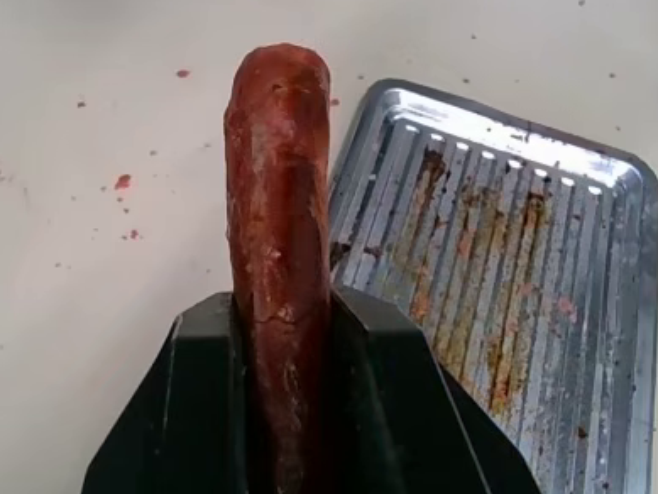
The estimated depth of the spot at (548, 149) from the camera is 0.32m.
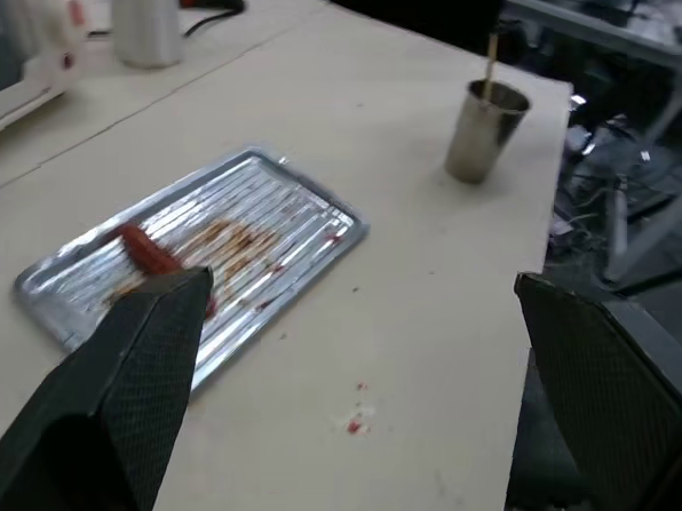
The estimated depth of the spot at (328, 252) from the camera is 0.33m.
